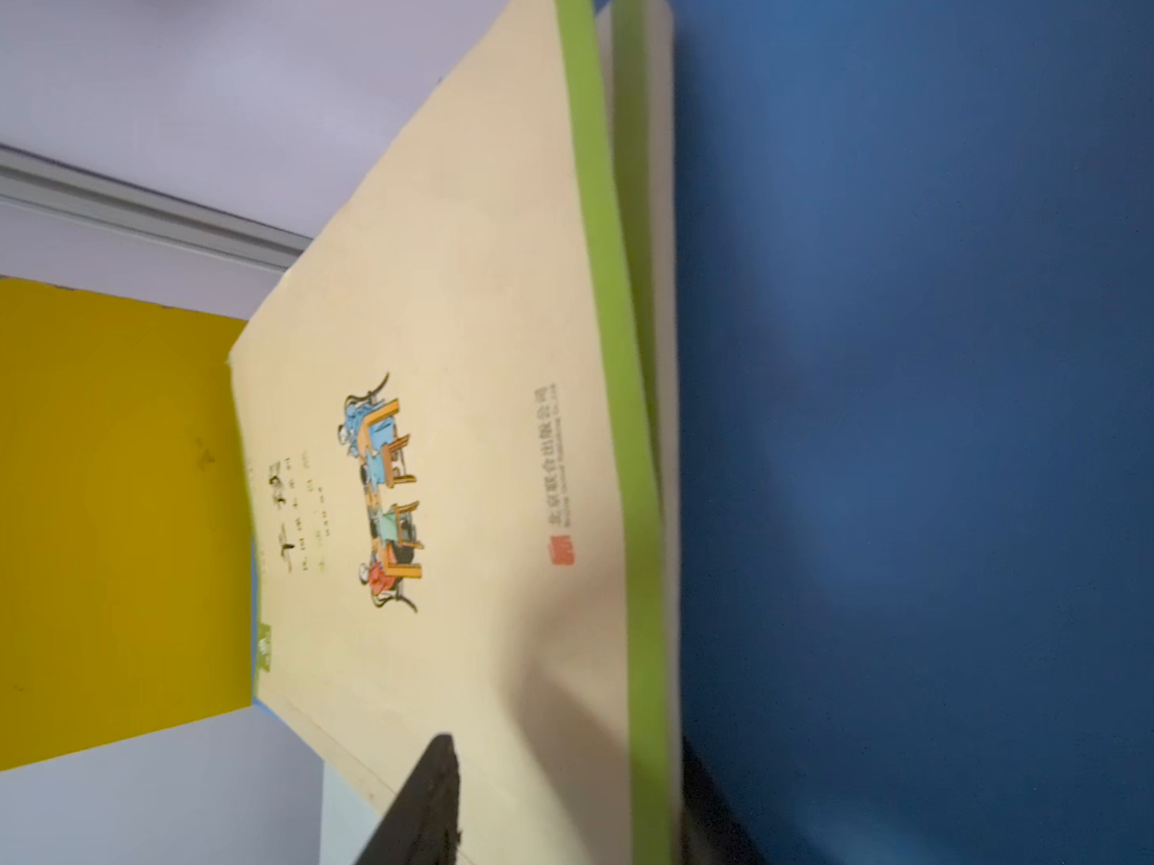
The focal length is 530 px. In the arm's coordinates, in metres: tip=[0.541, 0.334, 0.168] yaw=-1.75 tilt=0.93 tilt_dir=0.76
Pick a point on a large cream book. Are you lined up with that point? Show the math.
Large cream book: at (456, 354)
Going straight down, the gripper lands at: (560, 763)
Offset right in the image ≈ -0.024 m
Offset up in the image ≈ 0.072 m
Image right, in the arm's axes = (cos(yaw), sin(yaw)) = (cos(-1.75), sin(-1.75)) = (-0.178, -0.984)
Image up, in the arm's axes = (-sin(yaw), cos(yaw)) = (0.984, -0.178)
Move = offset right × image right + offset up × image up = -0.024 × (-0.178, -0.984) + 0.072 × (0.984, -0.178) = (0.075, 0.011) m
New position = tip + move = (0.541, 0.334) + (0.075, 0.011) = (0.616, 0.345) m
Distance to move = √(0.075² + 0.011²) = 0.076 m
Lined up (within 0.02 m)? 0.076 ≥ 0.02, so no
